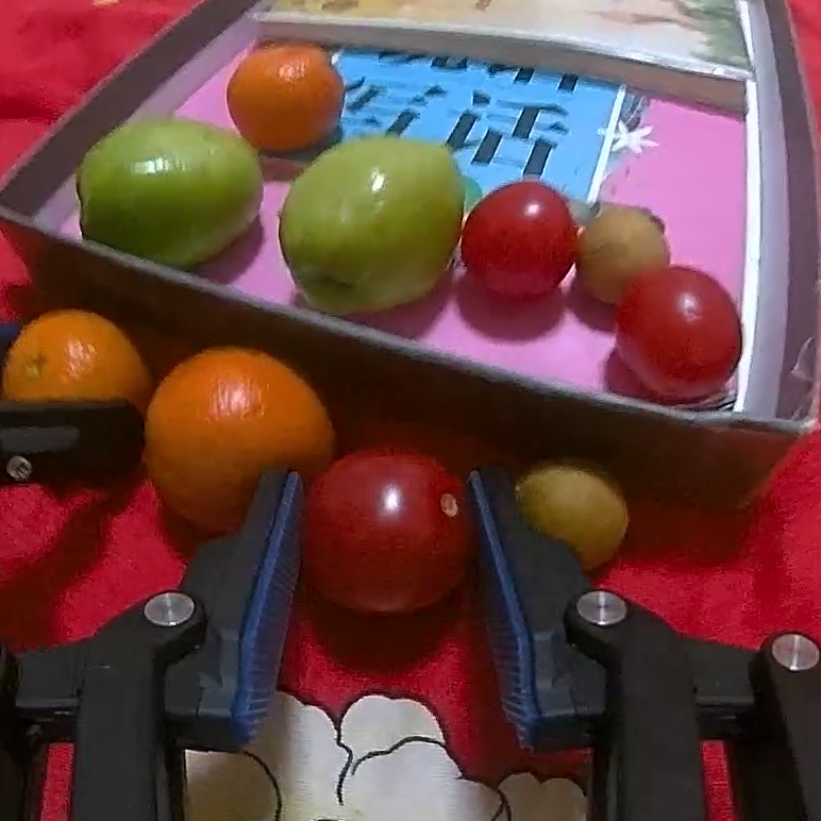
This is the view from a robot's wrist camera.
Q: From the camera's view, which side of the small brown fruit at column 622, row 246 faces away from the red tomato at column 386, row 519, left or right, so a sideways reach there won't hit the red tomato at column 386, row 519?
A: right
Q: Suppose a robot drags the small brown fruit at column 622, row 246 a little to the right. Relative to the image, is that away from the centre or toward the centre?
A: away from the centre
